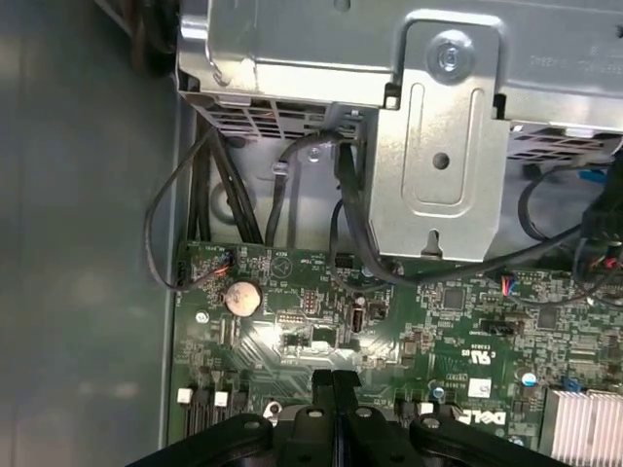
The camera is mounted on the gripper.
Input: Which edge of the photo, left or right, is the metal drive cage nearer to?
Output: right
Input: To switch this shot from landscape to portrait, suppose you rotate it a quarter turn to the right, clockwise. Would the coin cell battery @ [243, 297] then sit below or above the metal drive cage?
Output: above
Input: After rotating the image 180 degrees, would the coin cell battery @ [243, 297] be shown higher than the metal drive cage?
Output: yes
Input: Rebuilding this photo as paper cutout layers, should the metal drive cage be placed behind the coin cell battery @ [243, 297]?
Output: no
